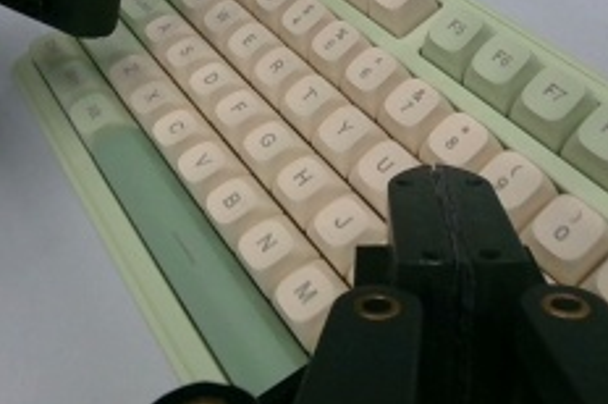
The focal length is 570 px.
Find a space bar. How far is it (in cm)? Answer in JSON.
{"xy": [245, 331], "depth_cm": 13.9}
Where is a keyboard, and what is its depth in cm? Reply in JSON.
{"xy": [297, 72], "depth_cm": 18.2}
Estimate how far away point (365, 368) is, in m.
0.06
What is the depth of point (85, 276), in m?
0.19
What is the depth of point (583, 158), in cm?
14.3
